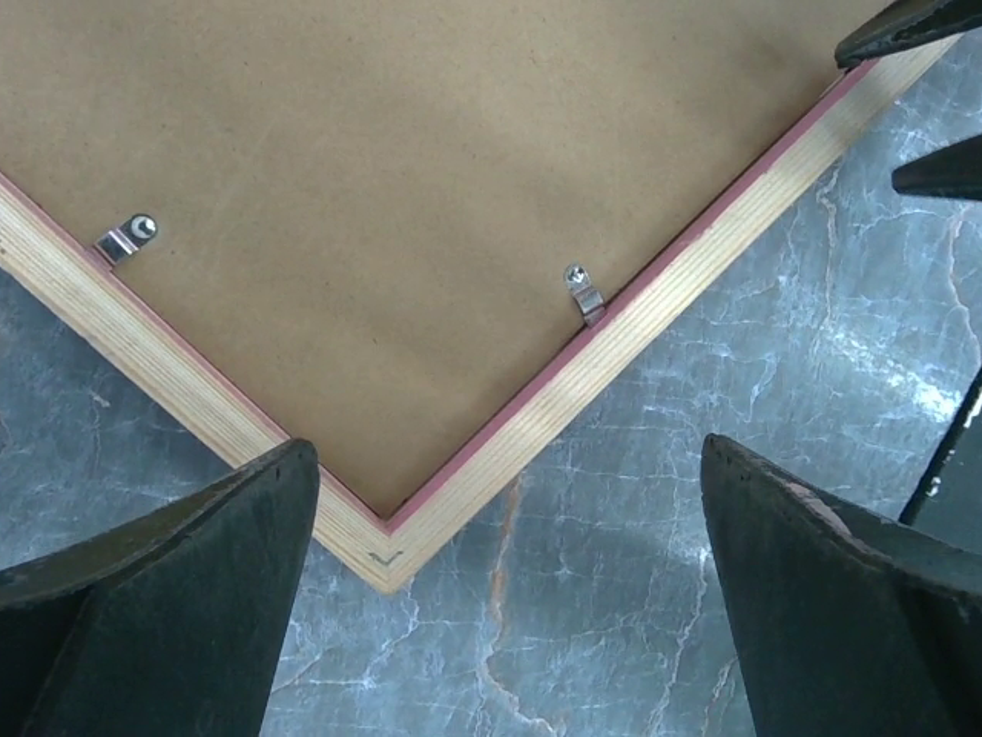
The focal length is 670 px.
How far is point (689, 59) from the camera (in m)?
0.216
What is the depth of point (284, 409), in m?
0.198
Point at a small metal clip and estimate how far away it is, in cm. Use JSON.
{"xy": [588, 298], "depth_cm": 21.6}
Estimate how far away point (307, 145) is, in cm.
18.7
